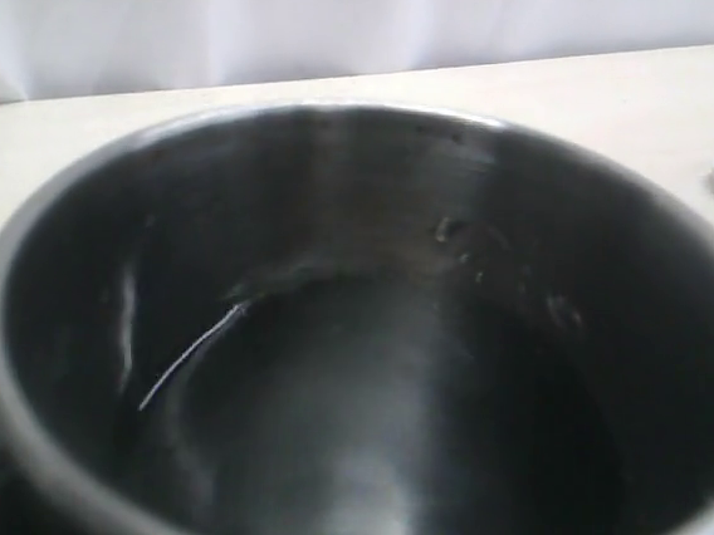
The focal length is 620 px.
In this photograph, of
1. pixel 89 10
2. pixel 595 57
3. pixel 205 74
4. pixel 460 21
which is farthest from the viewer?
pixel 595 57

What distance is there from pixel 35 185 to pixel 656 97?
1.569 feet

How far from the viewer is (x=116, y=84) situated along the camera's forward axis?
422 mm

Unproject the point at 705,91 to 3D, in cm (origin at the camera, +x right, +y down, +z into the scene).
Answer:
(31.3, -15.9, 54.6)

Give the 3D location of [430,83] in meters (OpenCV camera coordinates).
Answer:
(0.060, -0.151, 0.499)

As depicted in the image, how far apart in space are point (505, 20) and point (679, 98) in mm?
164

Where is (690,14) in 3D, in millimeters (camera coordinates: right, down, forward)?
(342, -259, 620)

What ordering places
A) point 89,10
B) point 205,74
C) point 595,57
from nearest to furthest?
point 89,10
point 205,74
point 595,57

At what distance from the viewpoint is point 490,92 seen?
498mm

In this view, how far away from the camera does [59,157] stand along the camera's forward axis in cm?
35.8

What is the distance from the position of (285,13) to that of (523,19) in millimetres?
223

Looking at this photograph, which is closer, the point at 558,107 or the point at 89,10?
the point at 89,10

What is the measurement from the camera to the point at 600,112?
48.5cm

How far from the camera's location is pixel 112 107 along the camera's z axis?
1.350ft

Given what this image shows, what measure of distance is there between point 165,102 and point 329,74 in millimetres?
131

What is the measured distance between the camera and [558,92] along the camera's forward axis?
512 millimetres

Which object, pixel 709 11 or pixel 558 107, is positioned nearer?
pixel 558 107

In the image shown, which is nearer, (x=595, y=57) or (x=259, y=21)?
(x=259, y=21)

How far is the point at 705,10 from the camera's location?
2.054 ft

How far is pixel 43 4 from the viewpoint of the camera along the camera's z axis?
0.38 meters

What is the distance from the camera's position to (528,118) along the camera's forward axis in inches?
18.22

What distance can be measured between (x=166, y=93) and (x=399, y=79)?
0.18 metres

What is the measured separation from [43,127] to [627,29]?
52.6cm
